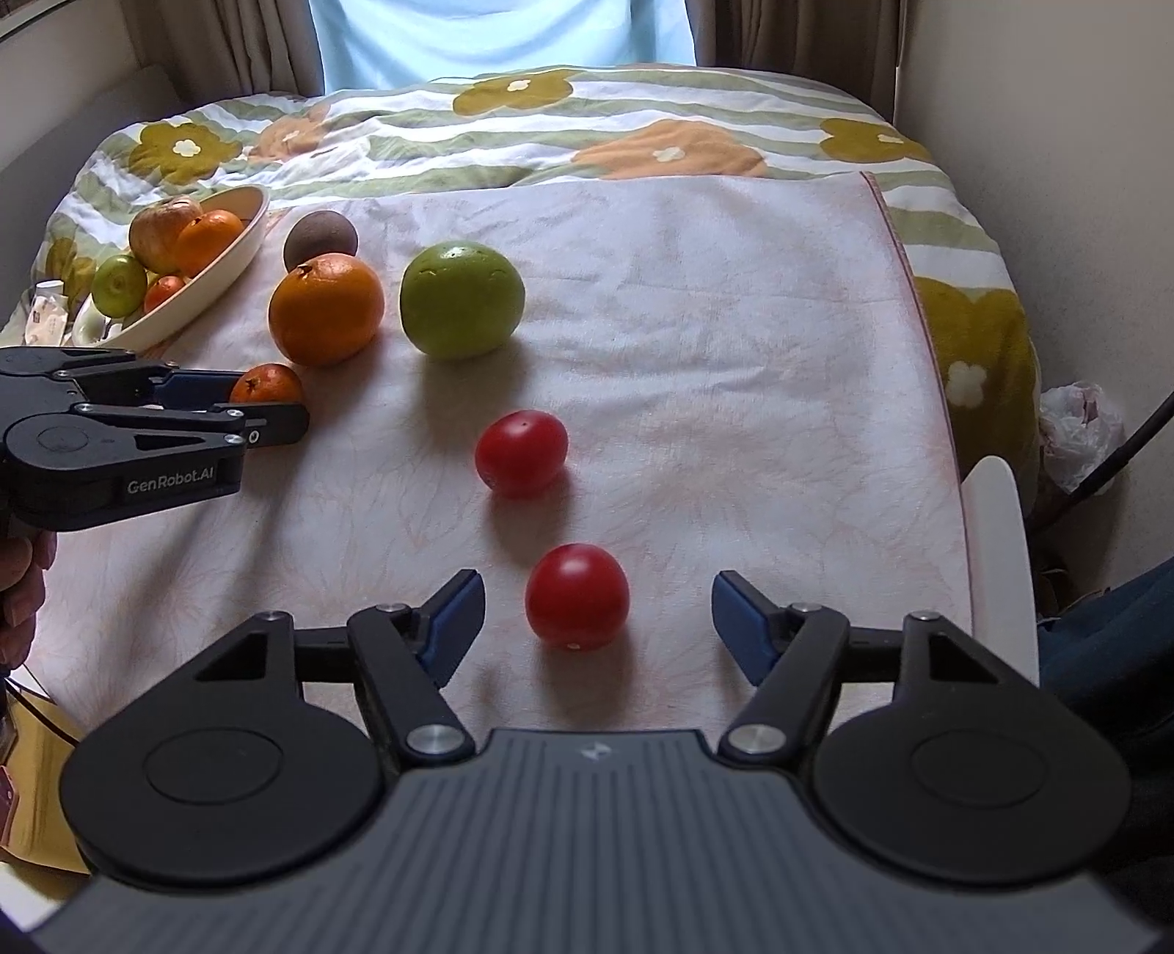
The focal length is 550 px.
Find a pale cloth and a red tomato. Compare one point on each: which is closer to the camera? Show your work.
Pale cloth: at (727, 346), depth ≈ 23.4 cm
Red tomato: at (577, 591), depth ≈ 15.2 cm
Comparison: 15.2 < 23.4
Closer to the camera: red tomato
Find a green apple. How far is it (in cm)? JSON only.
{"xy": [462, 296], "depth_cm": 21.3}
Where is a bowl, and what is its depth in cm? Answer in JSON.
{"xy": [140, 332], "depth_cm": 25.8}
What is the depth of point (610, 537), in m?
0.187
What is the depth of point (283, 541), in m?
0.194
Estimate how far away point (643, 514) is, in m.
0.191
